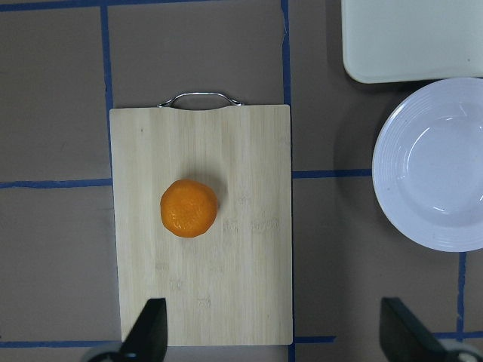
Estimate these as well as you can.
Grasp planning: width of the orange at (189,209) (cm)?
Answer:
It measures about 6.8 centimetres.
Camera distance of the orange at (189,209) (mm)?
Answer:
The camera is 410 millimetres from the orange at (189,209).
